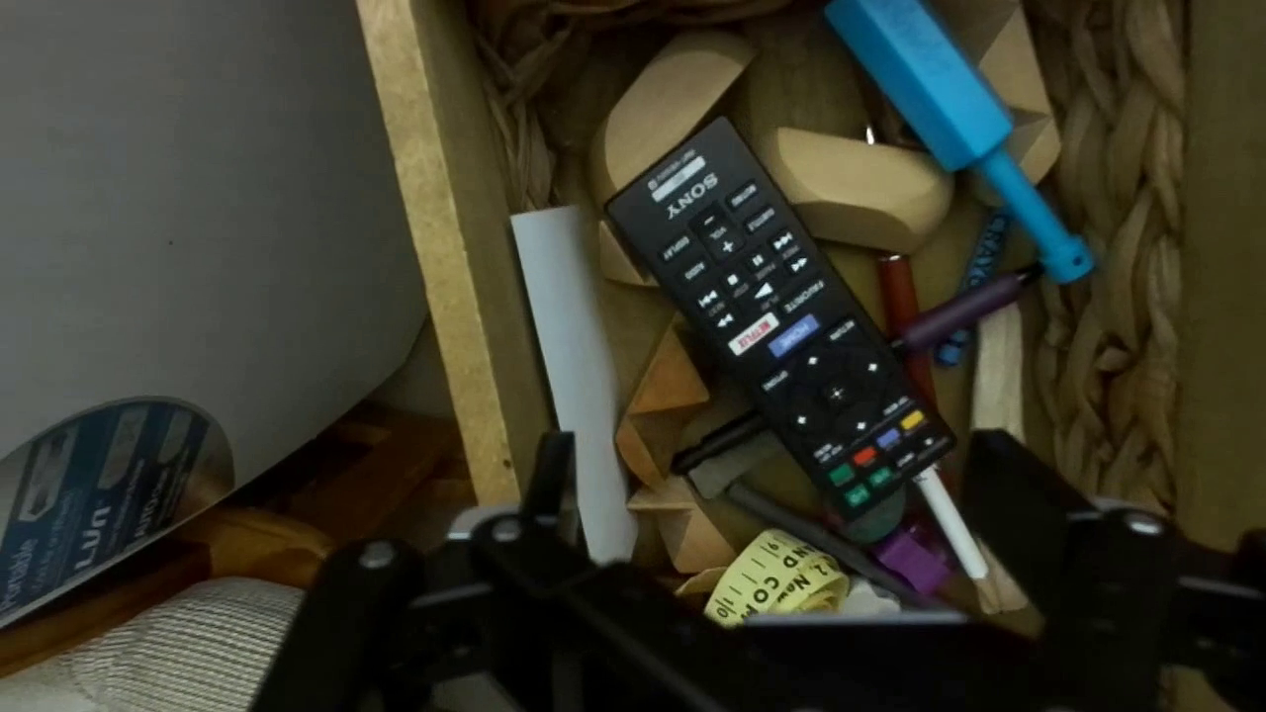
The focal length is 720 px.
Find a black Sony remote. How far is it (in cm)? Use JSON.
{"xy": [781, 316], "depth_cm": 21.3}
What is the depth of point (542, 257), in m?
0.21
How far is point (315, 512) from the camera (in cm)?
62.3
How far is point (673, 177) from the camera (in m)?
0.20
